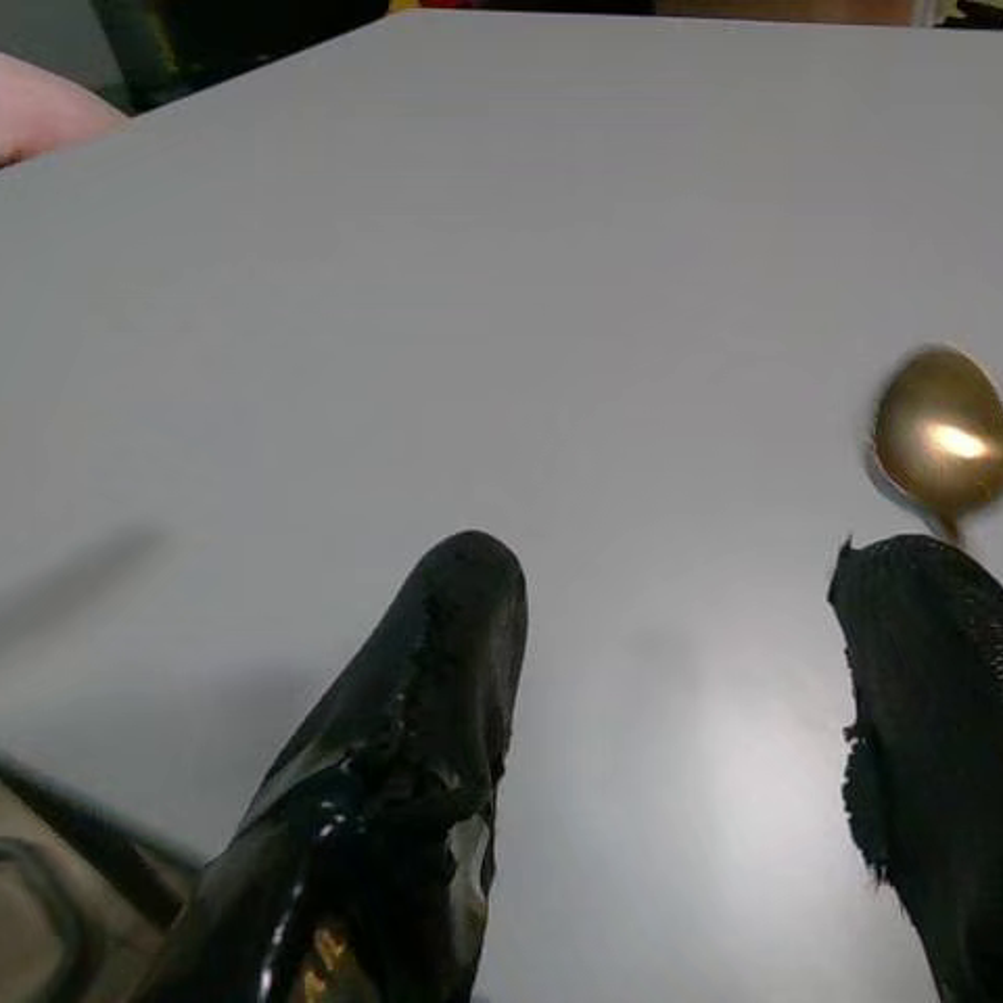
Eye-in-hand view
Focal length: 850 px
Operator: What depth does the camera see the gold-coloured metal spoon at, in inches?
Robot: roughly 8.8 inches
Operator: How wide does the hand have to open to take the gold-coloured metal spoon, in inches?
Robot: roughly 1.7 inches
